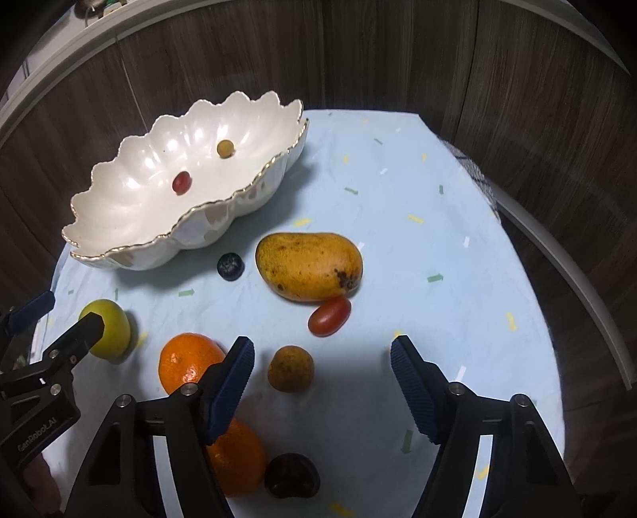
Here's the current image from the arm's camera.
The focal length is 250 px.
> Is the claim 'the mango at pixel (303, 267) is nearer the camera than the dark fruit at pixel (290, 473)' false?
Yes.
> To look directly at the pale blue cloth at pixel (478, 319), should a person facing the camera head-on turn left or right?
Left.
